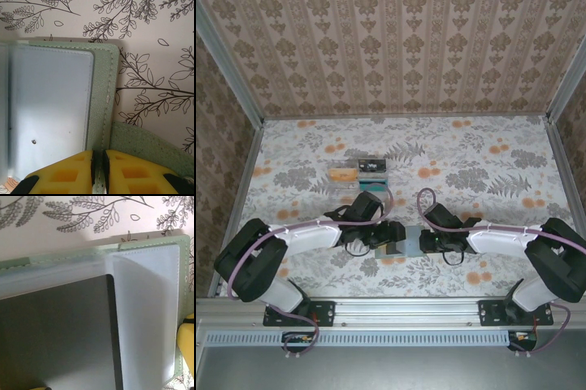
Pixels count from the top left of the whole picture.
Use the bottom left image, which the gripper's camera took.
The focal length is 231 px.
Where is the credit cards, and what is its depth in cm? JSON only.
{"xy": [49, 349], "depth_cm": 9.9}
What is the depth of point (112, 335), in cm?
12.3
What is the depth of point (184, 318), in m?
0.169
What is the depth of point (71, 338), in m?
0.106
